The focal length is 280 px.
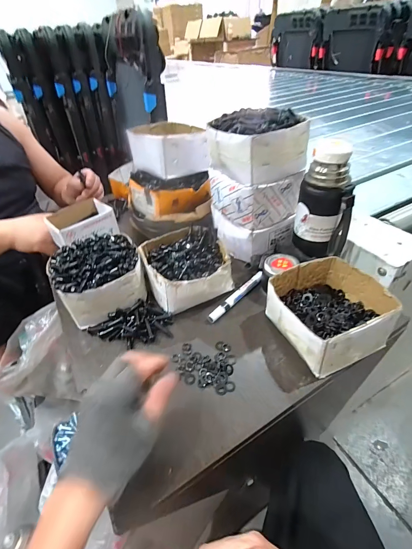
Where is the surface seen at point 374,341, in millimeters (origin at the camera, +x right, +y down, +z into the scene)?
(227, 91, 381)

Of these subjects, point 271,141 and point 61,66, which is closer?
point 271,141

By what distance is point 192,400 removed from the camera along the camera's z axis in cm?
36.9

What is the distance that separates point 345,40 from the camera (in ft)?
6.22

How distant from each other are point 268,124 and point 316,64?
2.32m

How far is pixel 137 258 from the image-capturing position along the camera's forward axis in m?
0.48

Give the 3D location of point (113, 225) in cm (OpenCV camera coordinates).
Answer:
(-19.4, -10.3, 59.3)

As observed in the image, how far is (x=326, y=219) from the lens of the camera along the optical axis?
46.0 centimetres

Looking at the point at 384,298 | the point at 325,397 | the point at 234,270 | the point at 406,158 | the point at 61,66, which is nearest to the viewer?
the point at 384,298

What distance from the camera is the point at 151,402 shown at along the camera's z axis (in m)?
0.29

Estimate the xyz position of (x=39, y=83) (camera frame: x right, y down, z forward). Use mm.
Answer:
(-823, -943, 1394)

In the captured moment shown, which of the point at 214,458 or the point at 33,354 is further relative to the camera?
the point at 33,354

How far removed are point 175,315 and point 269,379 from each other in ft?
0.61

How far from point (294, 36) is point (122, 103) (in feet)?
5.70

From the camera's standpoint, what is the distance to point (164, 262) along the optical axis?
498 mm

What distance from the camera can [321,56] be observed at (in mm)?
2096

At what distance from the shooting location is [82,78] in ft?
4.69

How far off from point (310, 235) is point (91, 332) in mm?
405

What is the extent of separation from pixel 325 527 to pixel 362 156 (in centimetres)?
86.5

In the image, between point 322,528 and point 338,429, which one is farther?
point 338,429

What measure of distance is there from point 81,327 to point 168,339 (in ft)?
0.50

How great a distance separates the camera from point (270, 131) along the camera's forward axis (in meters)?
0.42

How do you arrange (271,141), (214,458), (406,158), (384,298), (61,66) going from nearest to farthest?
(214,458)
(384,298)
(271,141)
(406,158)
(61,66)
